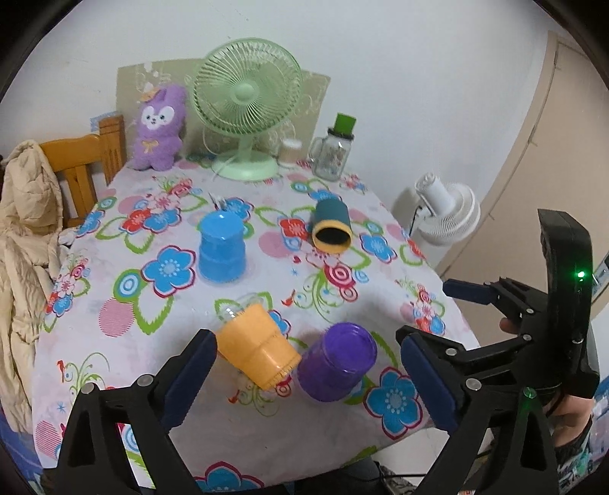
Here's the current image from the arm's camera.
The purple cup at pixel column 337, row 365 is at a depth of 7.1 in.
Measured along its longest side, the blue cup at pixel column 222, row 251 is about 3.7 in.
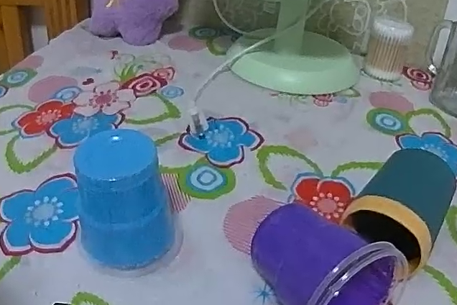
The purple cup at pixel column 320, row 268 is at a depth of 9.0 in.
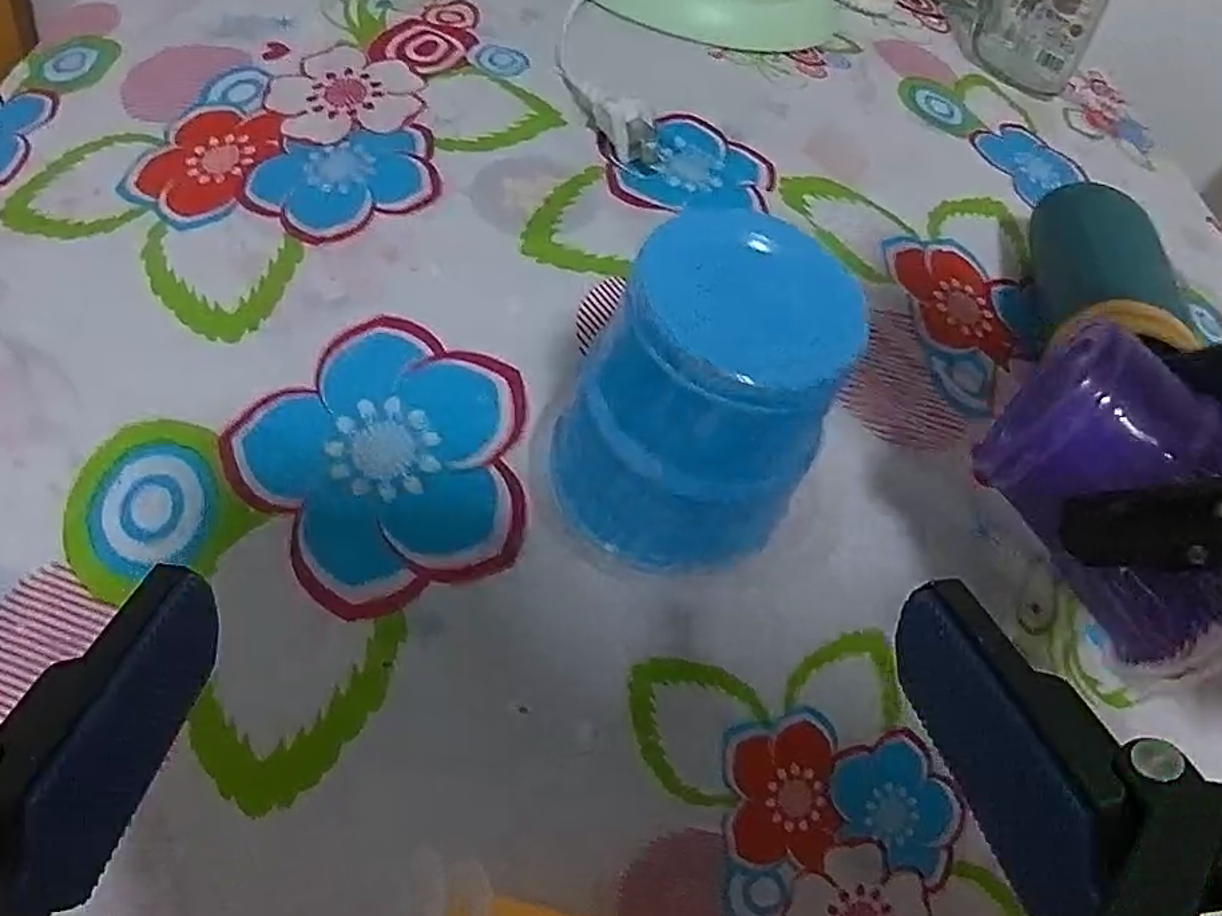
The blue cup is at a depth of 6.3 in.
